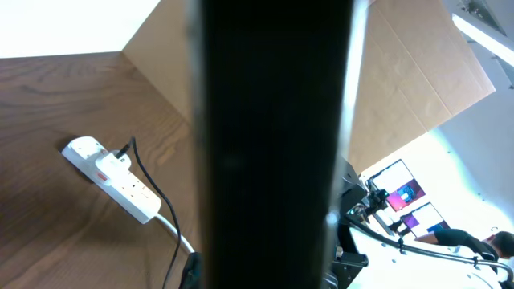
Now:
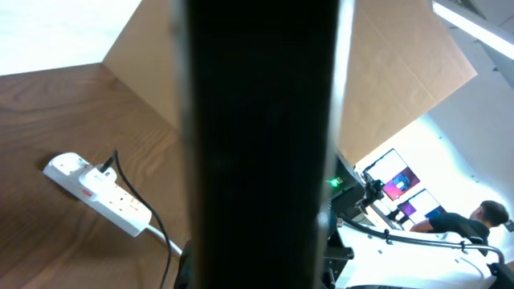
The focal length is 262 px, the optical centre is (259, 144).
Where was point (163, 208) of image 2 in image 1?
[173, 198]
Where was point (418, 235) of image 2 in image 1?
[430, 247]
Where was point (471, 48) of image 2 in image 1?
[489, 64]
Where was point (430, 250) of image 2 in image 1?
[443, 263]
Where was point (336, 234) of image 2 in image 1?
[350, 240]
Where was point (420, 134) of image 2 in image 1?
[429, 147]
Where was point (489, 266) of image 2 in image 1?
[501, 283]
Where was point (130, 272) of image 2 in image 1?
[137, 258]
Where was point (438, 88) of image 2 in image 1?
[454, 102]
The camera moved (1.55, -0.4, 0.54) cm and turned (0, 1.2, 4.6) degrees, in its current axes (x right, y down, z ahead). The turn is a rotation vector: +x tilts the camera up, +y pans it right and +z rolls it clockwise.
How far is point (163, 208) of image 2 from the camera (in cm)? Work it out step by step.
In image 1: (173, 198)
Lens distortion: small
With the camera's turn undone = (173, 198) rotated by (0, -1.2, -4.6) degrees = (172, 205)
Parallax in x = 172 - 163 = 9 px, too small to triangulate
Estimated depth ≈ 61.1 cm
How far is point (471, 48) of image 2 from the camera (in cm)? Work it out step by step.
In image 1: (489, 64)
Lens distortion: small
With the camera's turn undone = (489, 64) rotated by (0, -1.2, -4.6) degrees = (472, 48)
Parallax in x = 472 - 471 = 1 px, too small to triangulate
Estimated depth ≈ 286.0 cm
